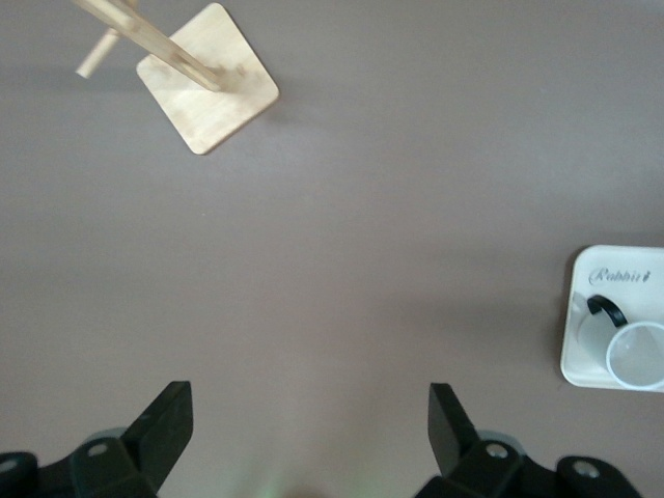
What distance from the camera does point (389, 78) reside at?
22.90 inches

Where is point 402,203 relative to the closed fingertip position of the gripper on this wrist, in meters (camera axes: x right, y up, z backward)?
(0.111, 0.137, -0.443)

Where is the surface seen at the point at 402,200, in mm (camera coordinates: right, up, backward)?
(101, 79, -607)

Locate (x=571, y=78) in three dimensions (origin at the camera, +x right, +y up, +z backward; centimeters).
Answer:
(33.4, 24.8, -56.5)

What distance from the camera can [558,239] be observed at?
59.9 centimetres

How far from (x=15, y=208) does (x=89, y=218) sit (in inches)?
5.01

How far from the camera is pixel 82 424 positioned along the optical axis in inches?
27.61

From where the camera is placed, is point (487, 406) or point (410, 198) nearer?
point (410, 198)

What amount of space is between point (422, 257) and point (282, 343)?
263mm

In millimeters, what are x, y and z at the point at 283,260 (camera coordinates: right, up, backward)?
(-81, -12, -633)

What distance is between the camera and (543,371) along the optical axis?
631 millimetres

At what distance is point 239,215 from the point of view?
627 millimetres

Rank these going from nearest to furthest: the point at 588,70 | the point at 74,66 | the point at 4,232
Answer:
the point at 588,70 → the point at 74,66 → the point at 4,232

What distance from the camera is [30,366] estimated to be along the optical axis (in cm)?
69.1

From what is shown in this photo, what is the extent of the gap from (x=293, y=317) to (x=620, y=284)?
503mm

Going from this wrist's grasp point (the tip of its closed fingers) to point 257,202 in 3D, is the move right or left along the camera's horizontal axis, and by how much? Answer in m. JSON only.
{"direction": "left", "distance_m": 0.109}

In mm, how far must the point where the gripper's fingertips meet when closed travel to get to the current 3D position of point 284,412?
552

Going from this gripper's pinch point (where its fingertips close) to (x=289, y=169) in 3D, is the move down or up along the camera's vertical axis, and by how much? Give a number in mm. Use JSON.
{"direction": "up", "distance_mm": 189}

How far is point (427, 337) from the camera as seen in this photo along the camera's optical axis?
2.085ft

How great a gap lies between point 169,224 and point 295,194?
20.8 centimetres

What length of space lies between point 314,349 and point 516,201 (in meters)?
0.385

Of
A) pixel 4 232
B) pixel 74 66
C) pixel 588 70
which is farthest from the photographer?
pixel 4 232

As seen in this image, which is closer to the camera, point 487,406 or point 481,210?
point 481,210

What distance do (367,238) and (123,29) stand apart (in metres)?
0.412

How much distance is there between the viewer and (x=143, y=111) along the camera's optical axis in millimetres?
613

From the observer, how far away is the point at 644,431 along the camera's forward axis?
2.082 feet
